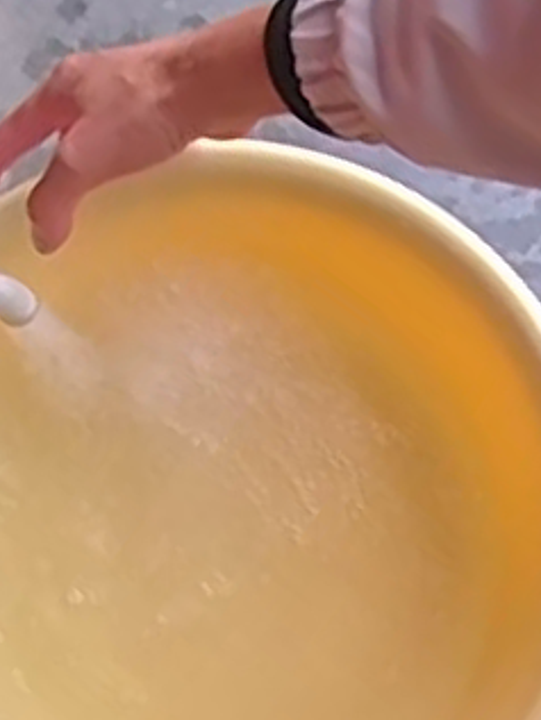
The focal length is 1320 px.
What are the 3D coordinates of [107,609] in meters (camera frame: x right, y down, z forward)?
(-0.086, 0.133, 0.691)

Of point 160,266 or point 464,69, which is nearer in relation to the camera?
point 464,69

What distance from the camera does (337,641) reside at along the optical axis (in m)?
0.696

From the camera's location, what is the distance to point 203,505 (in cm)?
70.5

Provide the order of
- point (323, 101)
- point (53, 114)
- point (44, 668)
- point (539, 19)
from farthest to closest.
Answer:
point (44, 668)
point (53, 114)
point (323, 101)
point (539, 19)

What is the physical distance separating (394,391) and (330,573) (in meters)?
0.103

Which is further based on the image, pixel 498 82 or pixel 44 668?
pixel 44 668

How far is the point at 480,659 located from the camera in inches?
27.28

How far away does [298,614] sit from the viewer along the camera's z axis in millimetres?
698

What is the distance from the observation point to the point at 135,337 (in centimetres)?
70.5

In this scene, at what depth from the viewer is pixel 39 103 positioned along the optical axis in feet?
1.984

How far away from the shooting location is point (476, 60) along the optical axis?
0.430 meters

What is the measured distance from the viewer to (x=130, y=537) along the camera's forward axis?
69.9cm

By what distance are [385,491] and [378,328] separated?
0.090 meters

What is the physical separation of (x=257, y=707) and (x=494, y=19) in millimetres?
401

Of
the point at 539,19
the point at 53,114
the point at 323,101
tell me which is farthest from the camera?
the point at 53,114

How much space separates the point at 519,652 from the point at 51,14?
1.016 metres

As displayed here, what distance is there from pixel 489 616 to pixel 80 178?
0.316m

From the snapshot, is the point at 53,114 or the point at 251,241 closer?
the point at 53,114

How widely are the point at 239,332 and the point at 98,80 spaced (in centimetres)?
18.8

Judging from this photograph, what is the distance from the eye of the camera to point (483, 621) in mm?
695

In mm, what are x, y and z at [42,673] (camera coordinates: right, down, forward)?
(-119, 164, 678)

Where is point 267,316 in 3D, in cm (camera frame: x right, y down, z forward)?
(-0.2, -2.3, 71.3)
